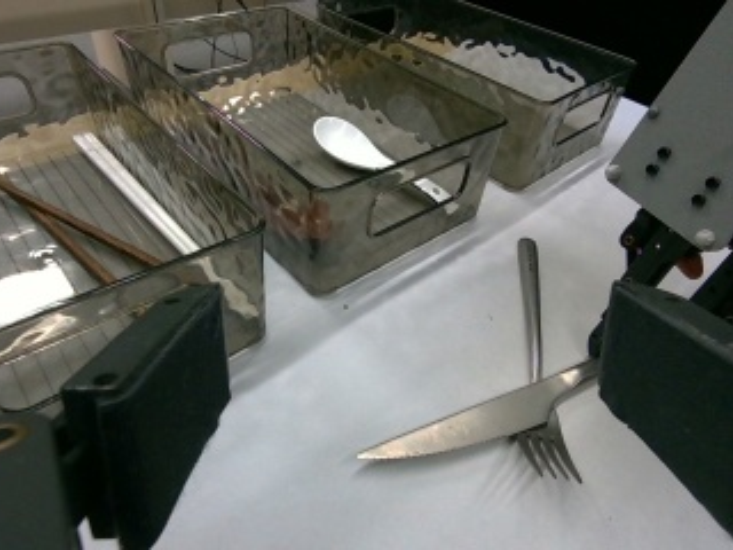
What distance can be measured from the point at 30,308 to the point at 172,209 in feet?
0.311

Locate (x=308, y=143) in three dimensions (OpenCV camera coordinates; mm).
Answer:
(-49, -111, 419)

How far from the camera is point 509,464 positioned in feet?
0.751

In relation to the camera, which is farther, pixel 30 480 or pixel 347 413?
pixel 347 413

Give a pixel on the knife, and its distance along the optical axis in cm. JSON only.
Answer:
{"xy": [475, 422], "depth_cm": 24.2}

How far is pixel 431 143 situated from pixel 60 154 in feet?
0.913

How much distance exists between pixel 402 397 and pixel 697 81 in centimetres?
18.0

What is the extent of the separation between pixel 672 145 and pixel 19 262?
33.6cm

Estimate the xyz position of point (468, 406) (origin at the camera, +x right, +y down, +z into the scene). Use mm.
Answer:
(51, 66, 249)

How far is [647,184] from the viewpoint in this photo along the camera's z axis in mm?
190

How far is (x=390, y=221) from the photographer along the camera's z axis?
34.9 cm

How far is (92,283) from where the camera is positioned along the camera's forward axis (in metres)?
0.283

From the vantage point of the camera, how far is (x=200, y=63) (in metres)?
0.429

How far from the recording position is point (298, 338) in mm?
272

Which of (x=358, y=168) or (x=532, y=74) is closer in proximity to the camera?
(x=358, y=168)

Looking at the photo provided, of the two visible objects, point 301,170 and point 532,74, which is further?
point 532,74

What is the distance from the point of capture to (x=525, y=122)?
361 mm

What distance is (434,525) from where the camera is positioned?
206 mm
